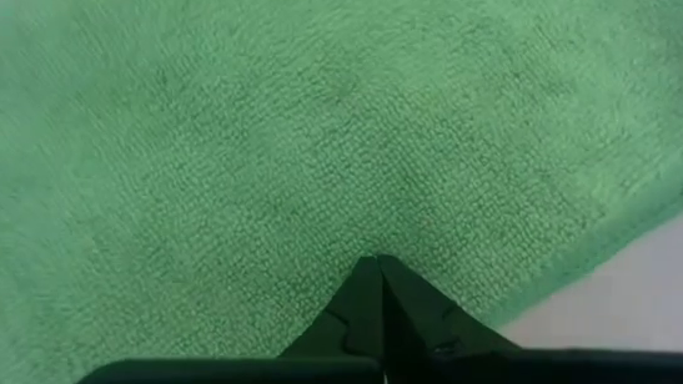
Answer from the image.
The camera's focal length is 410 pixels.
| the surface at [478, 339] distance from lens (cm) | 6.3 |
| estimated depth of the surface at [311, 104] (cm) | 12.2 |
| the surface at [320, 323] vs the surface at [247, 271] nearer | surface at [320, 323] |
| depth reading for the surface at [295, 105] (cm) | 12.3 |
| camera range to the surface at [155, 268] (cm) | 11.8 |
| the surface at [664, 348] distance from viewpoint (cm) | 11.1 |
